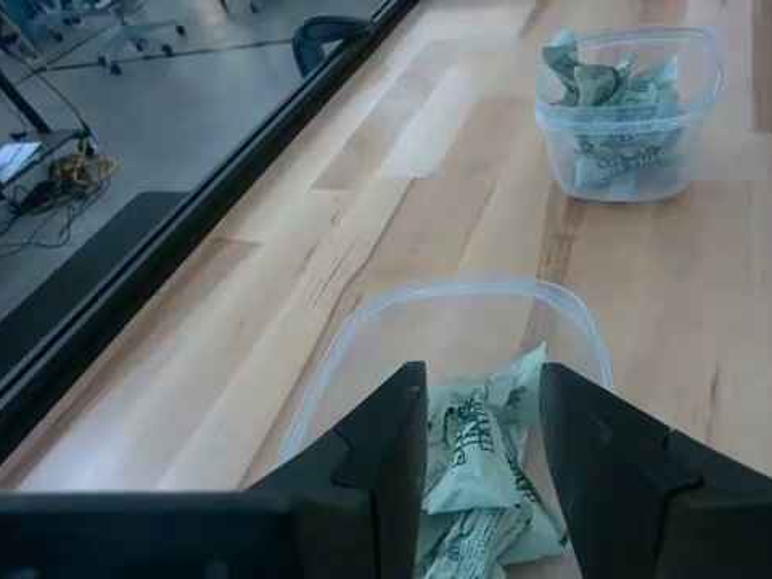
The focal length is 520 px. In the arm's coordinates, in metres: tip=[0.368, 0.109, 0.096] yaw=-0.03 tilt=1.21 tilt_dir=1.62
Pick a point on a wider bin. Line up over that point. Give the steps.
Wider bin: pixel (578, 126)
Going straight down, the gripper lands at: (521, 521)
Gap right in the image: about 0.050 m
Gap up in the image: about 0.154 m
Image right, in the arm's axes = (cos(yaw), sin(yaw)) = (cos(-0.03), sin(-0.03)) = (1.000, -0.030)
Image up, in the arm's axes = (-sin(yaw), cos(yaw)) = (0.030, 1.000)
Move = gap right * image right + gap up * image up = 0.050 * (1.000, -0.030) + 0.154 * (0.030, 1.000) = (0.055, 0.152) m
New position = tip + move = (0.368, 0.109) + (0.055, 0.152) = (0.423, 0.261) m
Distance to move = sqrt(0.055^2 + 0.152^2) = 0.162 m
Lined up before the move (within 0.02 m)? 0.162 >= 0.02, so no
